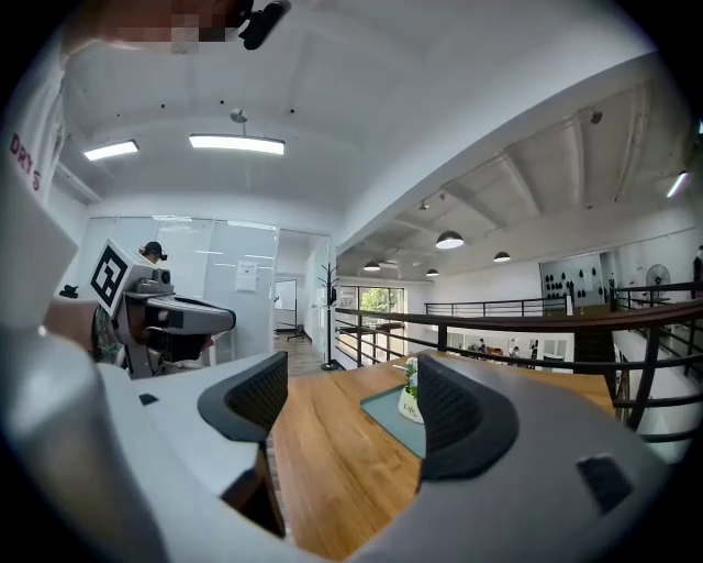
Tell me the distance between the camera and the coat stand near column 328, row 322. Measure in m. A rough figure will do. 2.7
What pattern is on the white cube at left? It has a black and white square marker, like a fiducial tag.
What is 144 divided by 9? 144 divided by 9 is 16.
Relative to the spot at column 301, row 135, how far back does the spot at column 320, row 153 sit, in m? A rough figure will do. 0.4
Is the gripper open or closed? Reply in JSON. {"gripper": "open"}
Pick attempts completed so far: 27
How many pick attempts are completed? 27 pick attempts have been completed so far.
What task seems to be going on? The gripper seems to be reaching toward a small white pot with a plant on the table.
